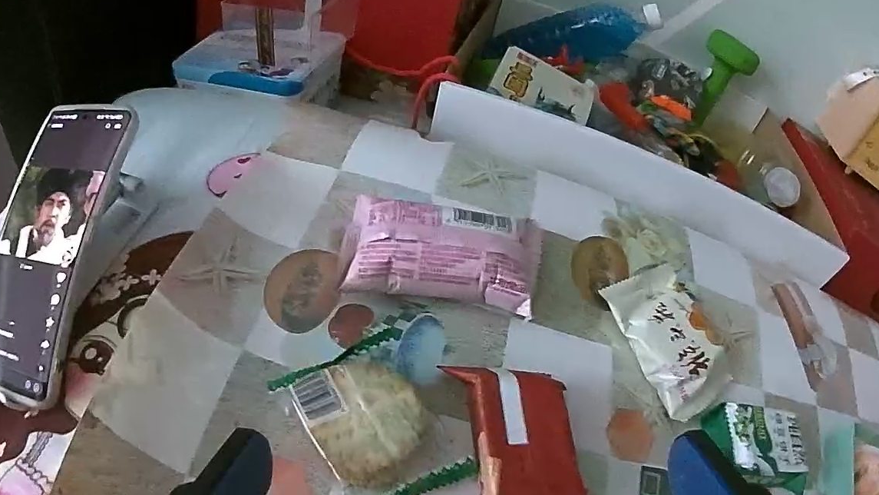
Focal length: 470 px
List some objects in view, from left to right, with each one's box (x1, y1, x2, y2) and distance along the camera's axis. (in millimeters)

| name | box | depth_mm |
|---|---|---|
| round cracker package | [288, 360, 432, 488] | 183 |
| pink snack package | [341, 195, 541, 319] | 225 |
| white open box | [429, 83, 848, 287] | 339 |
| blue plastic bottle | [481, 3, 661, 64] | 472 |
| white snack packet | [600, 264, 729, 421] | 249 |
| green toy dumbbell | [693, 29, 760, 126] | 459 |
| green snack packet | [700, 402, 808, 495] | 218 |
| clear plastic container | [735, 143, 800, 209] | 413 |

